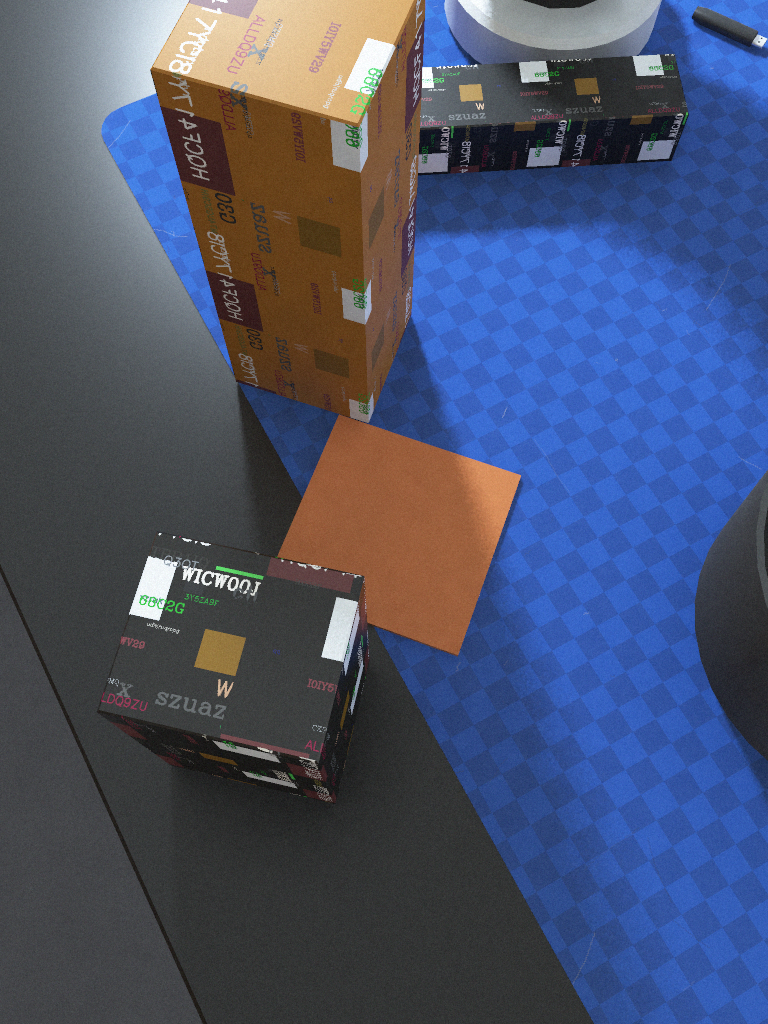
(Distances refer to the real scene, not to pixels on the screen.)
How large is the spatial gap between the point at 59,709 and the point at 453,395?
75.2 cm

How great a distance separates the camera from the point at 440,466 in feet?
1.689

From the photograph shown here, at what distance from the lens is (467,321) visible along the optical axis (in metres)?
0.550

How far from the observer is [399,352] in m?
0.543

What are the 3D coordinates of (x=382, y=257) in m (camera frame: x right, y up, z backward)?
(-0.001, 0.108, -0.429)

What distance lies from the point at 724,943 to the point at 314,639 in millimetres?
235

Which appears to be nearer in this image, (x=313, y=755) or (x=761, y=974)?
(x=313, y=755)

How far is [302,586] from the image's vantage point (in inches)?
14.13

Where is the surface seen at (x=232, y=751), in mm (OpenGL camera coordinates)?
(-54, -85, -359)

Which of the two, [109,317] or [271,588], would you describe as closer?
[271,588]

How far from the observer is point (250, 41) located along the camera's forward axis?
342 mm

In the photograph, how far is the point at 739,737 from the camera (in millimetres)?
467

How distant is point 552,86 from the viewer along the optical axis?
562mm

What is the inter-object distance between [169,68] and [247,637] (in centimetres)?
19.3

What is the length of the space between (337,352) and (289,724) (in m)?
0.194

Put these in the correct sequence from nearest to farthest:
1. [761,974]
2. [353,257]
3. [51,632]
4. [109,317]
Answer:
[353,257], [761,974], [51,632], [109,317]

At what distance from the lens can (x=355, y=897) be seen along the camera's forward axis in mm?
442
